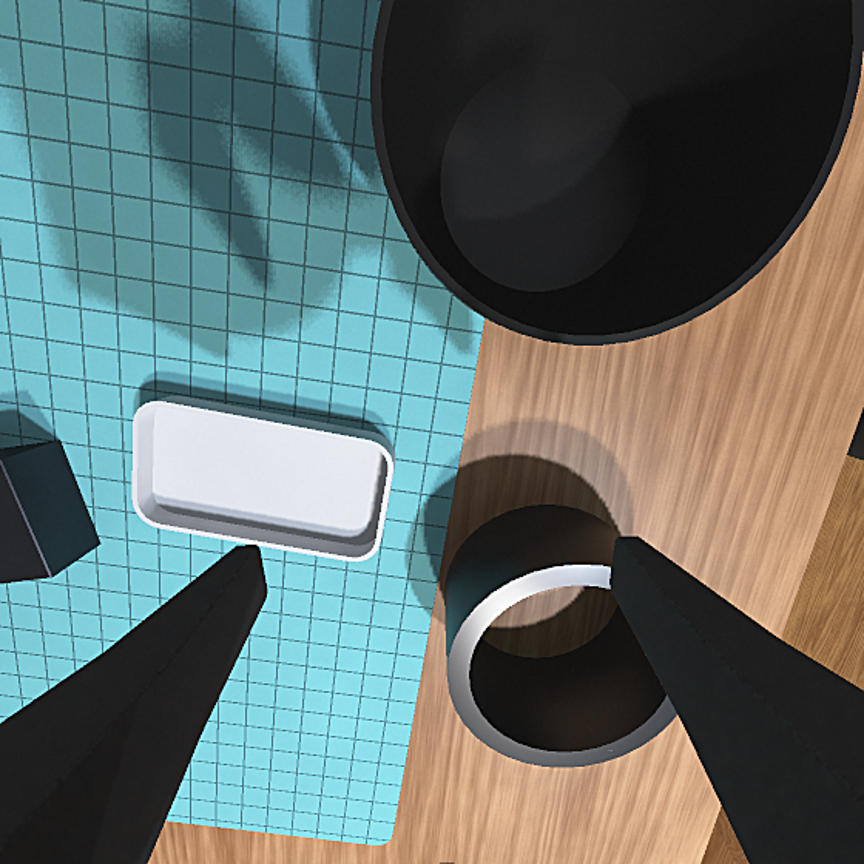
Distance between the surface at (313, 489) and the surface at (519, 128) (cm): 15.9 centimeters
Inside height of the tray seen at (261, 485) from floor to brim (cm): 1.0 centimeters
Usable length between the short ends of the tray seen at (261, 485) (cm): 10.0 centimeters
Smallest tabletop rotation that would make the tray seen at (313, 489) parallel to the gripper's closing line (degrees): 12 degrees
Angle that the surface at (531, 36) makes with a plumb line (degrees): 24 degrees
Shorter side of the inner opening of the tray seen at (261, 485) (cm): 5.2 centimeters
